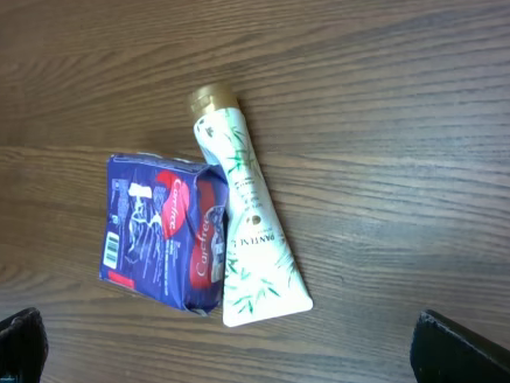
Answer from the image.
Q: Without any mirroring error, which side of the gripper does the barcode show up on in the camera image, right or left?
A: left
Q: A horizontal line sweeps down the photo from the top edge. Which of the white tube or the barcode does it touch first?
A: the barcode
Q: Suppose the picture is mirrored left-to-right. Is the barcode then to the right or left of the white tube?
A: right
